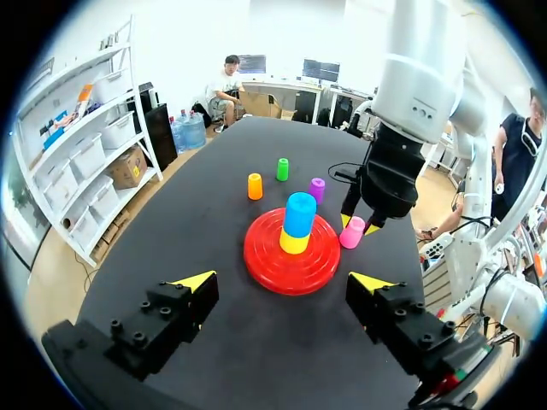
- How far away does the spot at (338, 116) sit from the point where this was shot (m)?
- approximately 2.295 m
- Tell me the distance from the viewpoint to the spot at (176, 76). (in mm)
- approximately 1543 mm
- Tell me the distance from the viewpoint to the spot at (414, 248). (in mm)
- approximately 332 mm
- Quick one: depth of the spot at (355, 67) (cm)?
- approximately 193.7 cm
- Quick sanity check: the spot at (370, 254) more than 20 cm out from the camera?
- yes
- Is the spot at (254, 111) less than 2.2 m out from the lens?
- yes
